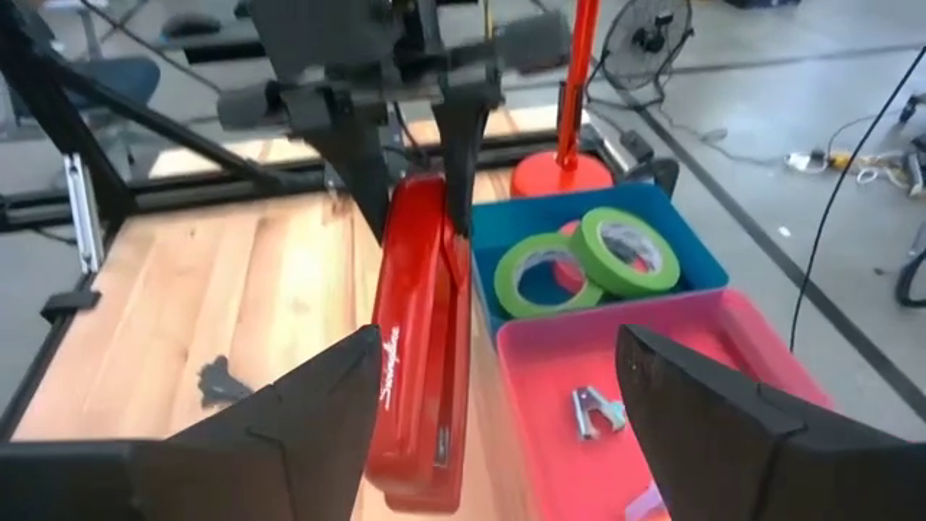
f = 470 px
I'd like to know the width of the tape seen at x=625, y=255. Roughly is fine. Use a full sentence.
The width of the tape seen at x=625, y=255 is 12 cm.
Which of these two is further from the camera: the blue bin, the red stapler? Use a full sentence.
Of the blue bin and the red stapler, the one sitting further away is the blue bin.
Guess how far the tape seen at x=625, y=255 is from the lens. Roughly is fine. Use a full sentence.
Relative to the camera, the tape seen at x=625, y=255 sits at a depth of 51 cm.
